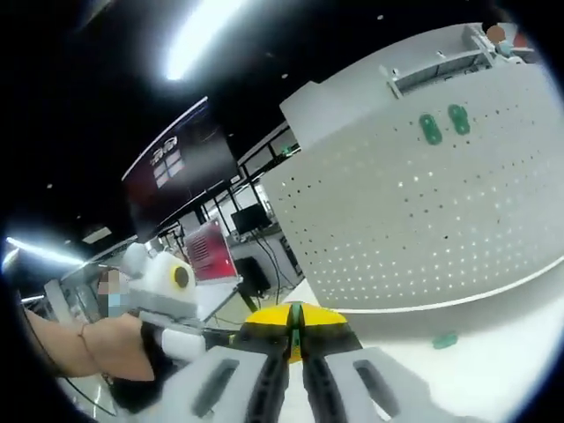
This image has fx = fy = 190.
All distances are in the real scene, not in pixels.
- the spot at pixel <280, 121>–the spot at pixel <173, 174> distance: 3408 mm
- nearest to cam (the spot at pixel <215, 88>|the spot at pixel <305, 248>): the spot at pixel <305, 248>
- the spot at pixel <280, 121> distance from viewpoint: 3461 mm
- nearer of the spot at pixel <320, 115> and the spot at pixel <173, 174>: the spot at pixel <173, 174>
- deeper of the spot at pixel <271, 337> and the spot at pixel <420, 137>: the spot at pixel <420, 137>
